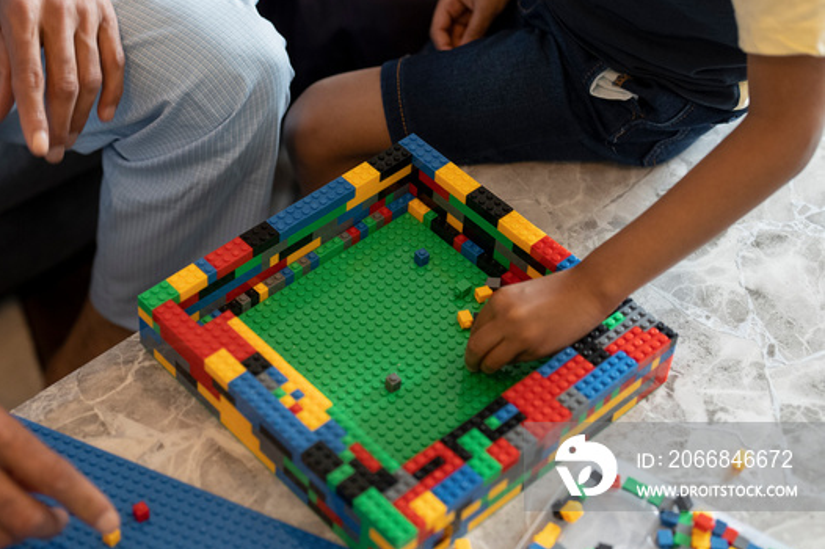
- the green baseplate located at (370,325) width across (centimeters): 25
